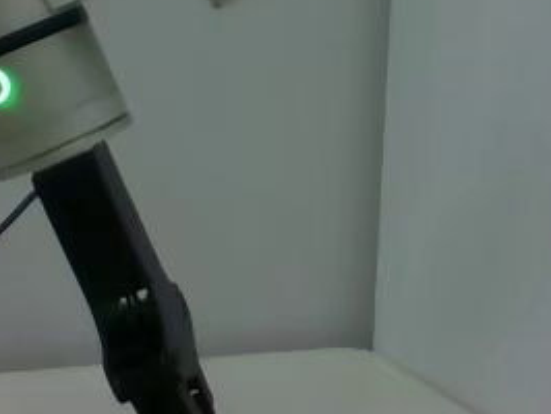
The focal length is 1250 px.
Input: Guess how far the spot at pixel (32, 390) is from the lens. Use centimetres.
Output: 77.2 cm.
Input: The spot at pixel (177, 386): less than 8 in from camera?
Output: No.
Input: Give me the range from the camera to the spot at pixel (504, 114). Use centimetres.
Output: 71.7 cm.
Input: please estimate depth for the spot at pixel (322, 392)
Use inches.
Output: 31.3 in.
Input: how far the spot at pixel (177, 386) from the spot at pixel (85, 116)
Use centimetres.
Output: 10.0 cm.
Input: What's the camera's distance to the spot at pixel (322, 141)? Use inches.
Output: 34.4 in.
